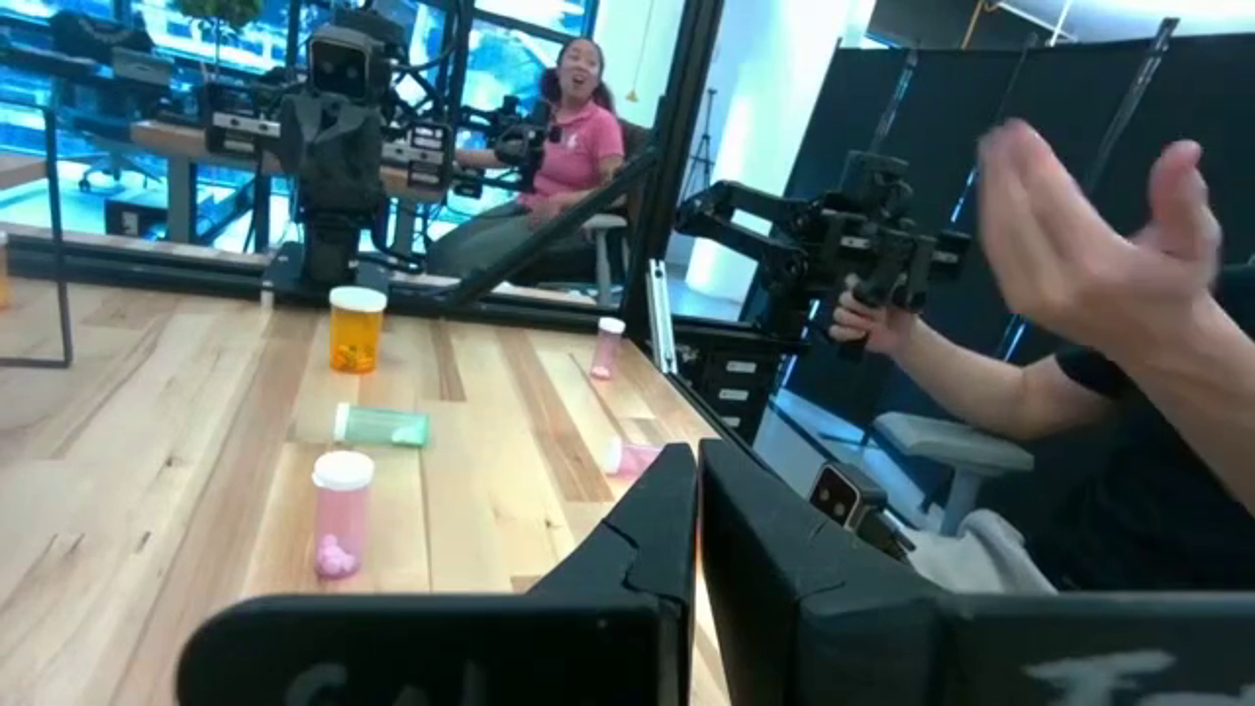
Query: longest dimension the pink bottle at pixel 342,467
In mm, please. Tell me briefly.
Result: The maximum extent of the pink bottle at pixel 342,467 is roughly 67mm.
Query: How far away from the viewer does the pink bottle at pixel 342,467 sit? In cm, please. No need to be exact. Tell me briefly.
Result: From where the picture was taken, the pink bottle at pixel 342,467 is about 32cm away.
